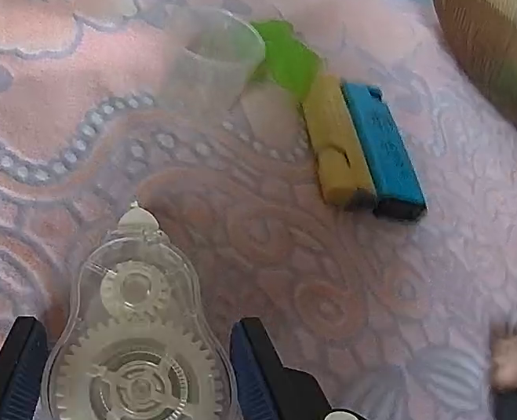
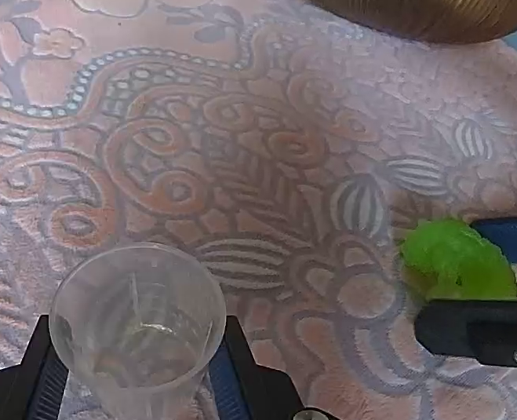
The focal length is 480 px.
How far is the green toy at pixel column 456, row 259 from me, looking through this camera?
~0.155 m
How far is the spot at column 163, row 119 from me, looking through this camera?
~0.207 m
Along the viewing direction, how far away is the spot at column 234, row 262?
~0.160 m
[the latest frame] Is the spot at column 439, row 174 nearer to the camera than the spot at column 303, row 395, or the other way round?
the spot at column 303, row 395
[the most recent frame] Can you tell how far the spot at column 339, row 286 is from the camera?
~0.161 m
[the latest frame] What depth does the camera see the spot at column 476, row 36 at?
~0.287 m
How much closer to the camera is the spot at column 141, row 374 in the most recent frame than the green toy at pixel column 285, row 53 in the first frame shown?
0.086 m
